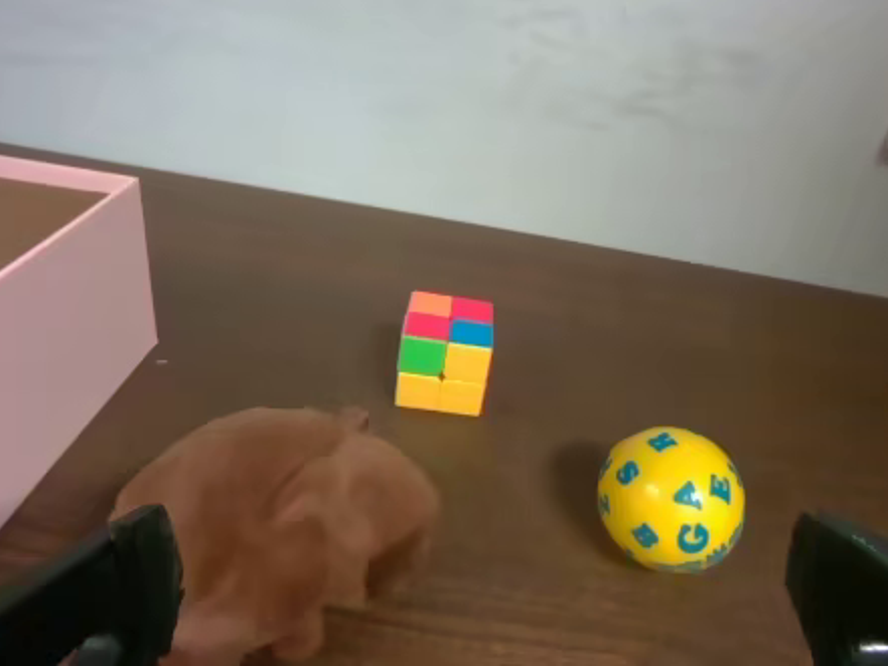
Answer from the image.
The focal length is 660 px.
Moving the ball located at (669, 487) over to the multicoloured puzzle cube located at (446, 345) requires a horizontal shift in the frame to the left.
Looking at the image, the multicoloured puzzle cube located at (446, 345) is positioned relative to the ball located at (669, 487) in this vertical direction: up.
